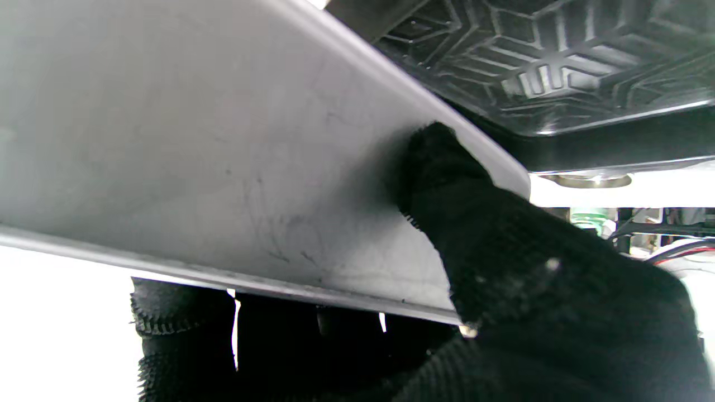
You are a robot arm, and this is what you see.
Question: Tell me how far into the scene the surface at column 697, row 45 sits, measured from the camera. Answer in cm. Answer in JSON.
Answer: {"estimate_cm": 22.4}

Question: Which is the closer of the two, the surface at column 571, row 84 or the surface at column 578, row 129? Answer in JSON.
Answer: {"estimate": "surface at column 571, row 84"}

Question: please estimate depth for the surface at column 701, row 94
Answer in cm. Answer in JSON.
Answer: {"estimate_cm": 28.1}

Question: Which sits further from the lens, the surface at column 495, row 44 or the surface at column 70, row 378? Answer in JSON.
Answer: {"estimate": "surface at column 70, row 378"}

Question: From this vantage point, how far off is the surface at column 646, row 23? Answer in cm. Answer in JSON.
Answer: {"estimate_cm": 21.3}

